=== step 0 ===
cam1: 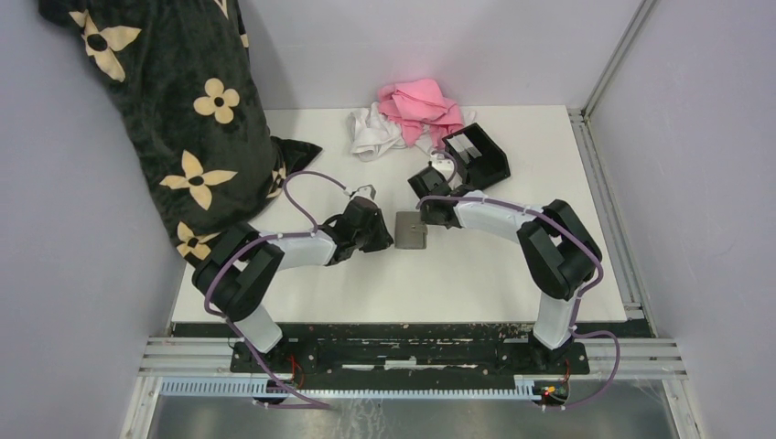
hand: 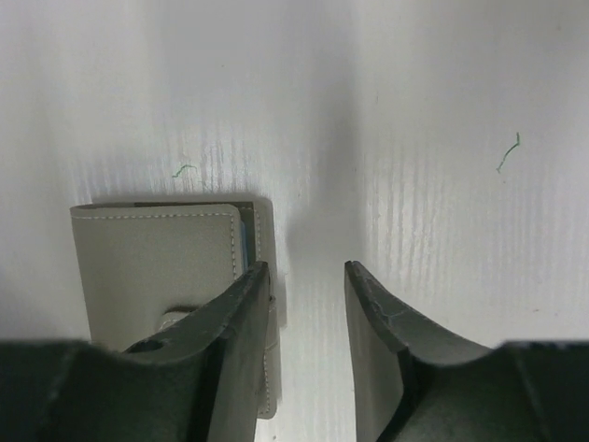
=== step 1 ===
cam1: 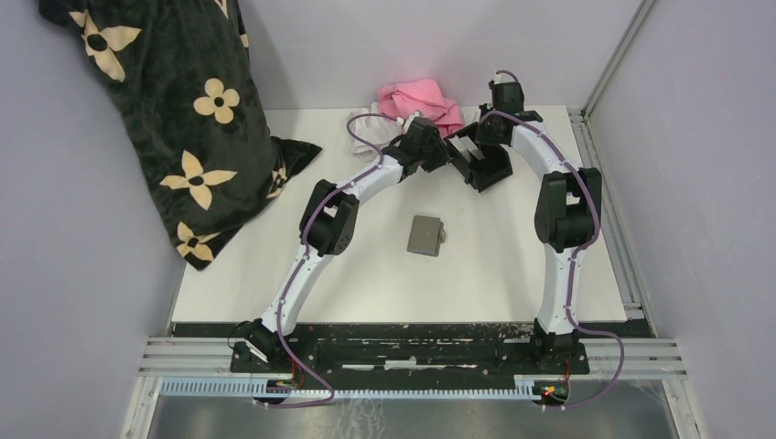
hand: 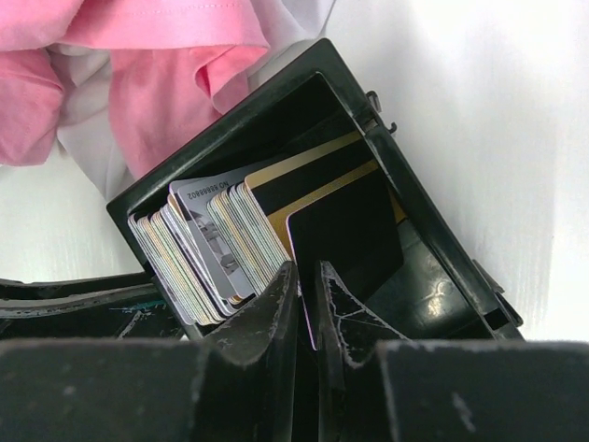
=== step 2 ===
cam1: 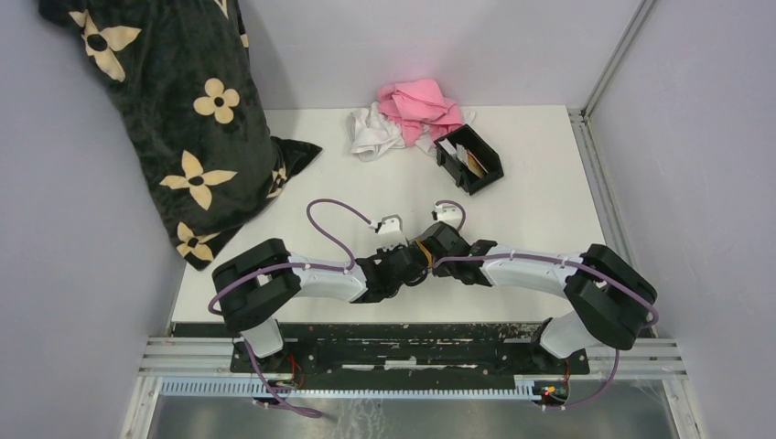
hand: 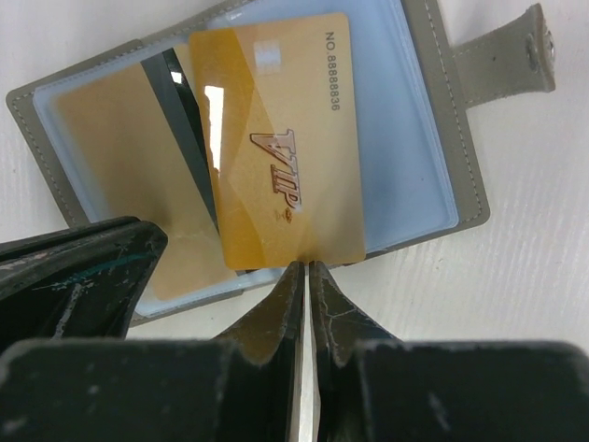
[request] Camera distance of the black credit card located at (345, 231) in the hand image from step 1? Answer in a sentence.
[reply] The black credit card located at (345, 231) in the hand image from step 1 is at a depth of 19 cm.
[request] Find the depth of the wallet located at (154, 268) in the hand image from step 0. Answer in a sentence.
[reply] The wallet located at (154, 268) in the hand image from step 0 has a depth from the camera of 18 cm.
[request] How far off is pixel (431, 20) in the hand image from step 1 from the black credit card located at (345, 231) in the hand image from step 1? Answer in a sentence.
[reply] The actual distance between the black credit card located at (345, 231) in the hand image from step 1 and pixel (431, 20) in the hand image from step 1 is close to 13 cm.
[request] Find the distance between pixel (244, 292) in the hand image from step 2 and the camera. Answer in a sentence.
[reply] The z-distance from the camera to pixel (244, 292) in the hand image from step 2 is 17 cm.
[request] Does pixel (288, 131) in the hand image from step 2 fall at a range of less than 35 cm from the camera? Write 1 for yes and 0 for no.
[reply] 1
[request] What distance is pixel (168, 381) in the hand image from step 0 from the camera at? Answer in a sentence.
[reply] In camera coordinates, pixel (168, 381) in the hand image from step 0 has a depth of 5 cm.
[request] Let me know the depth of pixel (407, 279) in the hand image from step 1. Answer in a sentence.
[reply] The scene depth at pixel (407, 279) in the hand image from step 1 is 23 cm.
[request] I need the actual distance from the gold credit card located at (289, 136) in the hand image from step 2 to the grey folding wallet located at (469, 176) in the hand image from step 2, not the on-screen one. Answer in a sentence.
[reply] The segment joining the gold credit card located at (289, 136) in the hand image from step 2 and the grey folding wallet located at (469, 176) in the hand image from step 2 has a length of 7 cm.
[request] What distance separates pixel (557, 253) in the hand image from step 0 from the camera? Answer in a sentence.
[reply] The z-distance from the camera to pixel (557, 253) in the hand image from step 0 is 17 cm.
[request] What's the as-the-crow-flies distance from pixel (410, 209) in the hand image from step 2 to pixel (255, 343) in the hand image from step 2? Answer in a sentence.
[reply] Pixel (410, 209) in the hand image from step 2 and pixel (255, 343) in the hand image from step 2 are 9 cm apart.
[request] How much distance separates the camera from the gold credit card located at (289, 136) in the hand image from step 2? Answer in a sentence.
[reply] Seen from the camera, the gold credit card located at (289, 136) in the hand image from step 2 lies at a depth of 14 cm.
